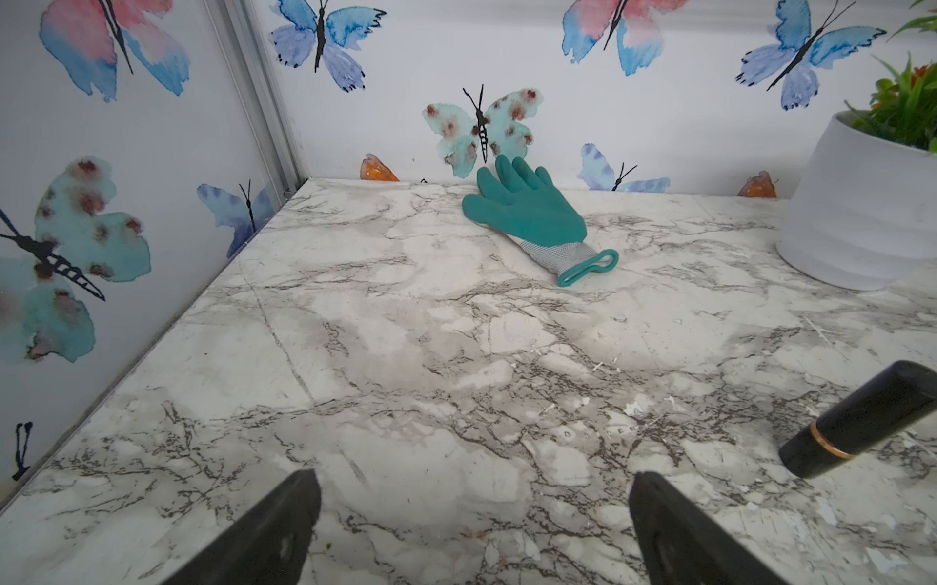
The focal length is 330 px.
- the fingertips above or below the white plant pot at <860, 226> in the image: below
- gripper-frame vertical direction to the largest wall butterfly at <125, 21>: up
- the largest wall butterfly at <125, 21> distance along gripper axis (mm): 286
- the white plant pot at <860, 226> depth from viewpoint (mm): 257
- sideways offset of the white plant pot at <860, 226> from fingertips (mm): right by 304
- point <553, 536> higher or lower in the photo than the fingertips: lower
